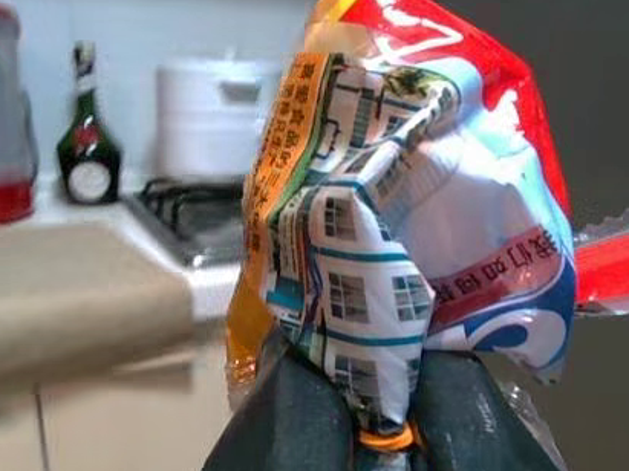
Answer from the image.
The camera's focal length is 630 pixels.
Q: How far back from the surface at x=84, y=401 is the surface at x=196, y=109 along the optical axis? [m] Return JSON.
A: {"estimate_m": 0.311}
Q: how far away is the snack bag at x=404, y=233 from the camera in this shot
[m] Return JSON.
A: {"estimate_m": 0.072}
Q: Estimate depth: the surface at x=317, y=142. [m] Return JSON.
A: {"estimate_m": 0.076}
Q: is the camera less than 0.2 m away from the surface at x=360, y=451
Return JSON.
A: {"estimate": true}
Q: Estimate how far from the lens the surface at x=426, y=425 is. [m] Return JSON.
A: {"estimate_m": 0.065}
